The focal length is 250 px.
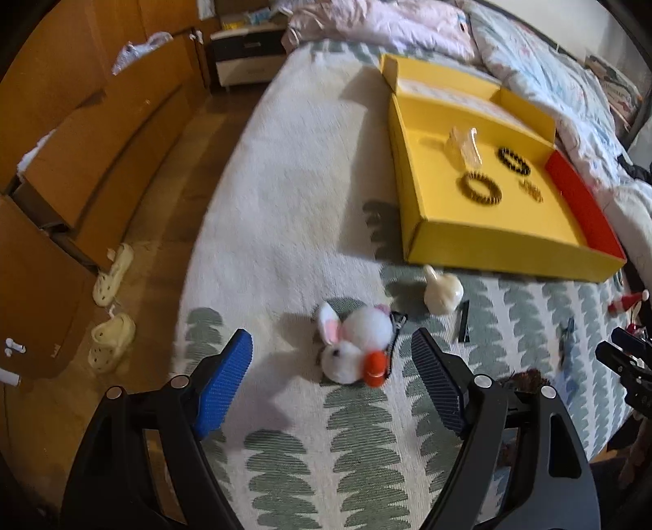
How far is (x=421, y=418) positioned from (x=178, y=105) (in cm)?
123.3

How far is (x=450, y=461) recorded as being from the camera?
129mm

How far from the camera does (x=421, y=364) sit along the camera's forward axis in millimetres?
99

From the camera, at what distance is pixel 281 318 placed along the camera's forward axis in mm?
192

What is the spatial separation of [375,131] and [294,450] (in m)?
0.356

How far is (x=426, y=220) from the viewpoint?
162 mm

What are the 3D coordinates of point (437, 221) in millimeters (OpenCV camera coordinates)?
(77, -31, 161)

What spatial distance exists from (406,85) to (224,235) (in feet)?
1.321

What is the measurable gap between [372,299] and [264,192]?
159 mm

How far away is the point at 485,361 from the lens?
0.177m

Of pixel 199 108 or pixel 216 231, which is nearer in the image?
pixel 216 231

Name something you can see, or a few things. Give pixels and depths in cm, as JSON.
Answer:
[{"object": "white bunny hair clip", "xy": [353, 347], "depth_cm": 15.3}]

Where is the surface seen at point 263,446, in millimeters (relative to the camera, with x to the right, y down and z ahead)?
(-44, 124, 137)

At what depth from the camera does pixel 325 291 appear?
19.7 centimetres

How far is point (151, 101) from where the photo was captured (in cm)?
55.3

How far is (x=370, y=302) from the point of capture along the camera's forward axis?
0.639ft

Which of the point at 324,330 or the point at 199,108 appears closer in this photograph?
the point at 324,330

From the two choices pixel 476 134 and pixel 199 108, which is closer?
pixel 476 134
